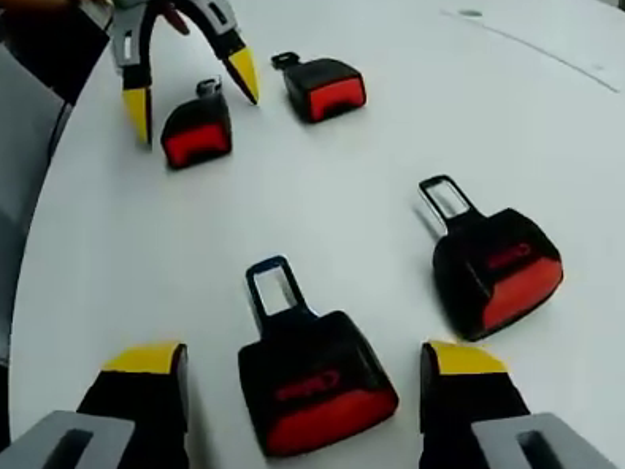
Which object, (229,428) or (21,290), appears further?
(21,290)

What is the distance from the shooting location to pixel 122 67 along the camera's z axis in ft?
0.74

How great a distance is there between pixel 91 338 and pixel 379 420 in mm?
156

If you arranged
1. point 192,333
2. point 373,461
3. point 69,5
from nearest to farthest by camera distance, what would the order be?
point 373,461, point 192,333, point 69,5

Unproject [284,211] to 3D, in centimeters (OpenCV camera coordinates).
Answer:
(-1.6, -1.3, 19.3)

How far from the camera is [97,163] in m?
0.27

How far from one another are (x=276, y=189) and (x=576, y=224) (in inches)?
7.26

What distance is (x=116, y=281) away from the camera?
178 millimetres

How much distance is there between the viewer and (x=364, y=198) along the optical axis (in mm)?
188

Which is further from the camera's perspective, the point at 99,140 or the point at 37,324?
the point at 99,140

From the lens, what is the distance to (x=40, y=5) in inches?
26.90

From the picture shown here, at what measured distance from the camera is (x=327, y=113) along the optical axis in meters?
0.24

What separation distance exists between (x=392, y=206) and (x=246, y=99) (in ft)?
0.62

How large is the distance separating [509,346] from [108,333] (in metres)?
0.20

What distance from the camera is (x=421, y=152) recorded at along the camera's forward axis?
20.5cm

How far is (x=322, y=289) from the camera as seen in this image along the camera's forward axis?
15.7 centimetres

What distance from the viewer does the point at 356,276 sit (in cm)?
15.8

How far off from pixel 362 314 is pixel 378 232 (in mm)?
47

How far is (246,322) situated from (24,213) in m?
0.31

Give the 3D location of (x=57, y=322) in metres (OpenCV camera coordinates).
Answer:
(-0.158, 0.061, 0.162)

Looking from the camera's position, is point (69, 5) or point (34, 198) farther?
point (69, 5)

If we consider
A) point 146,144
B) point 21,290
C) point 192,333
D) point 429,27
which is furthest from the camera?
point 429,27

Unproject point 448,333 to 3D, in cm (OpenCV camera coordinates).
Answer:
(5.8, 4.3, 13.2)
